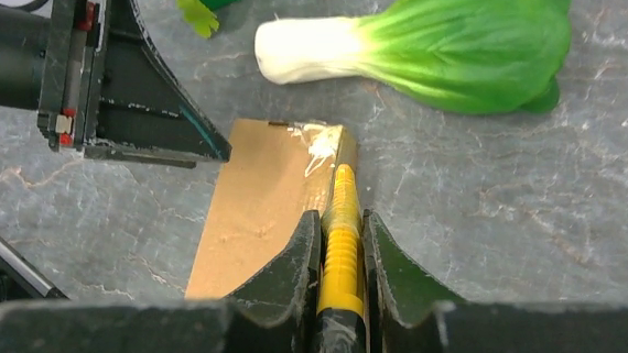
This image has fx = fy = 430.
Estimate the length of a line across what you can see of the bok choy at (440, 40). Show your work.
True span ≈ 23.0 cm
Edge pixels: (255, 40), (570, 40)
Span in the image = 570 - 255 = 315 px
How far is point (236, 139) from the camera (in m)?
0.331
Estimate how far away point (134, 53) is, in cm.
23.7
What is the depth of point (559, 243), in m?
0.294
